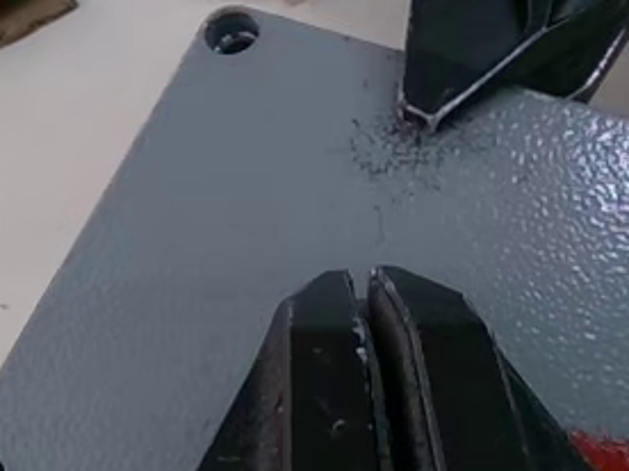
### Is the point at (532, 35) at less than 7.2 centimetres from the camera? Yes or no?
no

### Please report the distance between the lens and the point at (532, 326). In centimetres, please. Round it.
around 10 centimetres

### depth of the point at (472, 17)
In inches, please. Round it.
around 5 inches

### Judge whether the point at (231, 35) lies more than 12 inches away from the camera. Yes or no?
no

